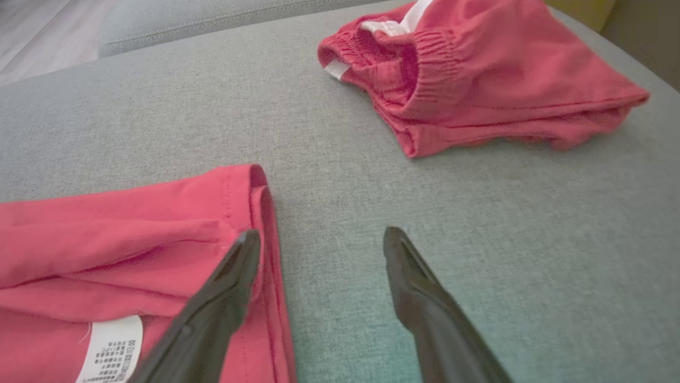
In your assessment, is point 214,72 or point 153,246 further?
point 214,72

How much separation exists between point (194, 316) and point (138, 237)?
3.59 inches

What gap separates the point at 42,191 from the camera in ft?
0.62

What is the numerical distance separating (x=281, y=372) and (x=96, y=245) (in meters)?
0.10

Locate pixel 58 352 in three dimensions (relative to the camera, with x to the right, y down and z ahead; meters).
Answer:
(-0.127, 0.072, 0.121)

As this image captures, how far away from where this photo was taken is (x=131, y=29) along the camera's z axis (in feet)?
1.57

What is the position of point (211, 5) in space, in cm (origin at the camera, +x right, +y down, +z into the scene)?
(-20.3, -29.4, 48.7)

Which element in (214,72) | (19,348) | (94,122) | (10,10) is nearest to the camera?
(19,348)

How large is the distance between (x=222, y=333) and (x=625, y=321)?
168mm

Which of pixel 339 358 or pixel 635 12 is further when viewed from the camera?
pixel 635 12

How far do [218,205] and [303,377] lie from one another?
0.295 ft

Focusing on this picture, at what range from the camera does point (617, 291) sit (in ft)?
0.47

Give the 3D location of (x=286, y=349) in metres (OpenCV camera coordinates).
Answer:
(-0.023, 0.068, 0.127)

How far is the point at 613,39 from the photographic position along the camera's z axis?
0.55 m

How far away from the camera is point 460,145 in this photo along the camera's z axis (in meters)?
0.19

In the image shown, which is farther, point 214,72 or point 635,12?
point 635,12

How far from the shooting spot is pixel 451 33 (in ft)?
0.54

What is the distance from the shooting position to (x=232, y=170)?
0.16m

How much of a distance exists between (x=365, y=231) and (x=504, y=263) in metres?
0.07

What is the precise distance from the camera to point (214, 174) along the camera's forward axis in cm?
16.2

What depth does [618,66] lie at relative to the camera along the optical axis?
275 mm

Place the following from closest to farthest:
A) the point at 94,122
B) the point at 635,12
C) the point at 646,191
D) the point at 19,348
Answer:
the point at 19,348
the point at 646,191
the point at 94,122
the point at 635,12

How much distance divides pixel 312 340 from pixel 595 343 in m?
0.12
